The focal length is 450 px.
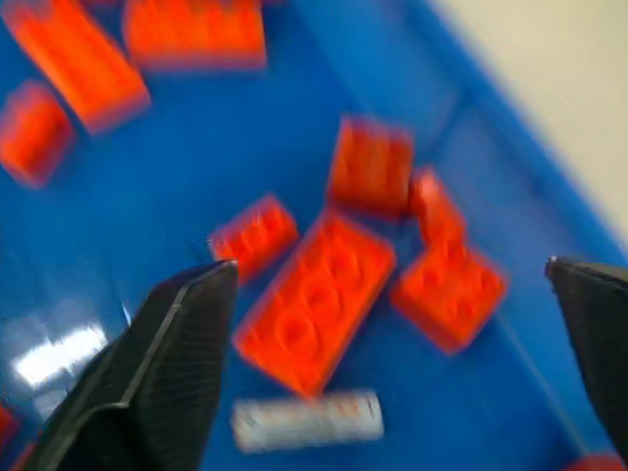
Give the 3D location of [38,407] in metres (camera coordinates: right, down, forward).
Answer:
(-0.091, 0.057, 0.148)

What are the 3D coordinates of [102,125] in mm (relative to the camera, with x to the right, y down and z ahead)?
(-92, -48, 197)

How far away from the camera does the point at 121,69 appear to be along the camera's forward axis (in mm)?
207

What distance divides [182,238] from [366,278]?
74 mm

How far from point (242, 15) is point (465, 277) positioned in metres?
0.17

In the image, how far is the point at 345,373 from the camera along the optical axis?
0.531 feet

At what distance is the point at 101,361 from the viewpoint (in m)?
0.06

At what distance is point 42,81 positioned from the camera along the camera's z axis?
0.661ft

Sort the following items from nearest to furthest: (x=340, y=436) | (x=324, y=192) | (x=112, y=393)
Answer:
(x=112, y=393) → (x=340, y=436) → (x=324, y=192)

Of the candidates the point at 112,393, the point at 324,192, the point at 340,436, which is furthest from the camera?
the point at 324,192

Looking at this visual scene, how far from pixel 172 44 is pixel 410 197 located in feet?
0.45

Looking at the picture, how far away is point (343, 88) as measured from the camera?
0.22 meters

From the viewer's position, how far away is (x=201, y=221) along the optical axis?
18.4 centimetres

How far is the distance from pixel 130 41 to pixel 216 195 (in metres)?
0.09

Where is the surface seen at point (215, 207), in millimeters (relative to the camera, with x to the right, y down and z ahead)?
(-41, -11, 187)

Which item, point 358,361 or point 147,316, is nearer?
point 147,316

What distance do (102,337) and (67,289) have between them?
2.4 cm

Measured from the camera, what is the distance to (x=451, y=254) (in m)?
0.18

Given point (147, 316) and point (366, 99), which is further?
point (366, 99)

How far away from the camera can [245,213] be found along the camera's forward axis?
18.7 centimetres

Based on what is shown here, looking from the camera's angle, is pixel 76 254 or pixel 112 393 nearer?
pixel 112 393

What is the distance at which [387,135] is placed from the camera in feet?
0.64

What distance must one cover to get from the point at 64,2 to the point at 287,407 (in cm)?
21.2
